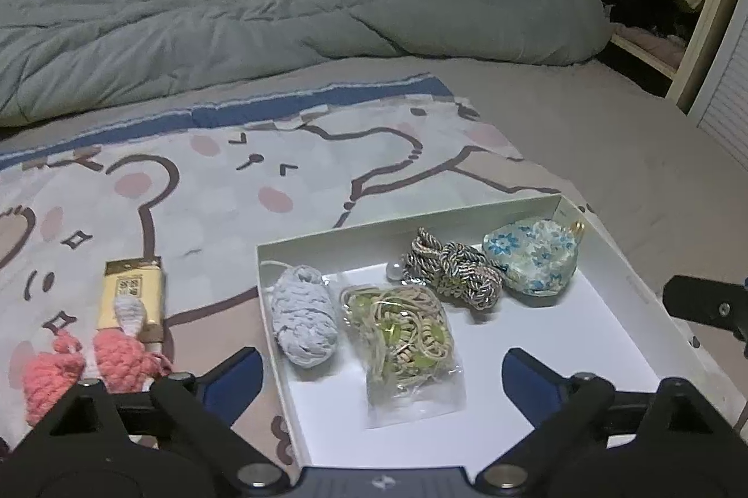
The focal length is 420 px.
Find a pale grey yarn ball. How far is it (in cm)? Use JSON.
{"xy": [303, 315], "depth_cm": 28.6}
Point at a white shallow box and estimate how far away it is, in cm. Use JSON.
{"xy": [637, 296], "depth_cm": 33.7}
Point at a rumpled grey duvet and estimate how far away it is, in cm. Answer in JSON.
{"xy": [271, 5], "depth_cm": 62.7}
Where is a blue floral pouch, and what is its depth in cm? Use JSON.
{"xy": [531, 256], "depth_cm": 35.9}
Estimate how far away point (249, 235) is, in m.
0.387
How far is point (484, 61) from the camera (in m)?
0.824
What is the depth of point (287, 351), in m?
0.280
